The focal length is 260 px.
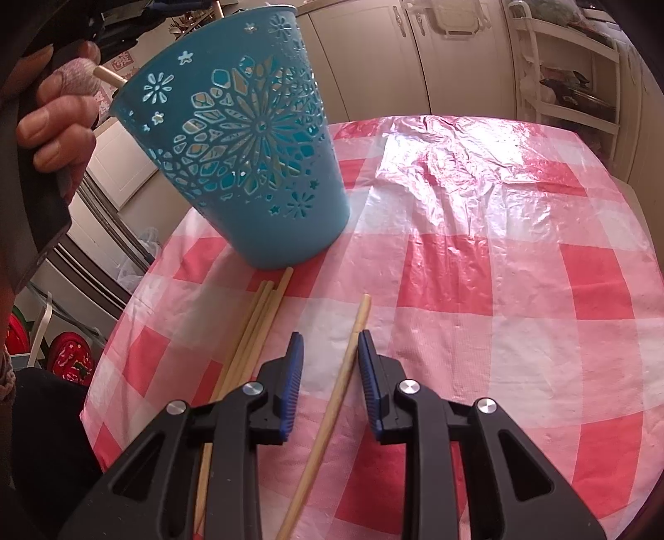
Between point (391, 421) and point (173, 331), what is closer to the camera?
point (391, 421)

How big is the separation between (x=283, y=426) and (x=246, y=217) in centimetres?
11.3

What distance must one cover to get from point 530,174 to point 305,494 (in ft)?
0.91

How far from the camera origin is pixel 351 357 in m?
0.13

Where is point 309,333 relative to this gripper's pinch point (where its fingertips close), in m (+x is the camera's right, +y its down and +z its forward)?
(-0.014, -0.005, 0.013)

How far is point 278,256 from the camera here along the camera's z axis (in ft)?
0.56

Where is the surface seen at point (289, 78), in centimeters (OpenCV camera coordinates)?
(-2.0, -9.7, 9.5)

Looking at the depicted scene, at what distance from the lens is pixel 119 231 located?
0.45 metres

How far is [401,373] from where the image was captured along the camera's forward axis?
8.8 cm

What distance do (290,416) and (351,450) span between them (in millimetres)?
43

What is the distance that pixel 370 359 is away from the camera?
0.10 metres

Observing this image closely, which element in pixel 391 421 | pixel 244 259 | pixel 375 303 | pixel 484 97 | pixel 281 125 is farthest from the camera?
pixel 484 97

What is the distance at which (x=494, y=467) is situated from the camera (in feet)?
0.13

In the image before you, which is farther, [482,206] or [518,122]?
[518,122]

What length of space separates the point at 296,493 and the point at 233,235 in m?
0.15

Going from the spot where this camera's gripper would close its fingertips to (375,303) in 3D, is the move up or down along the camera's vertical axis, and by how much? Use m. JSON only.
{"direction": "up", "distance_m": 0.022}

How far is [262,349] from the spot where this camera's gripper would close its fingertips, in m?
0.05

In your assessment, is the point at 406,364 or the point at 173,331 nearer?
the point at 406,364

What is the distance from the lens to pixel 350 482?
0.282 feet

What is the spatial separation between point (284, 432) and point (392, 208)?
0.541 feet

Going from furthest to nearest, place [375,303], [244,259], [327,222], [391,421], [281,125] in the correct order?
[244,259]
[327,222]
[375,303]
[281,125]
[391,421]

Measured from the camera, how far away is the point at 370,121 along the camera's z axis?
299 mm

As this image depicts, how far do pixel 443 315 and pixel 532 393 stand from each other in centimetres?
6.4

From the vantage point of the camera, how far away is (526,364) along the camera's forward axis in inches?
3.56

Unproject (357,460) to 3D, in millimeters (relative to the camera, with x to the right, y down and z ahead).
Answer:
(11, 82, 92)

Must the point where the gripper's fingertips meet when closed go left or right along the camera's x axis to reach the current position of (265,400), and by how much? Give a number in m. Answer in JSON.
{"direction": "left", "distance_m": 0.023}

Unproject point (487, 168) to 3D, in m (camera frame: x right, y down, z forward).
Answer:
(0.137, -0.097, 0.180)
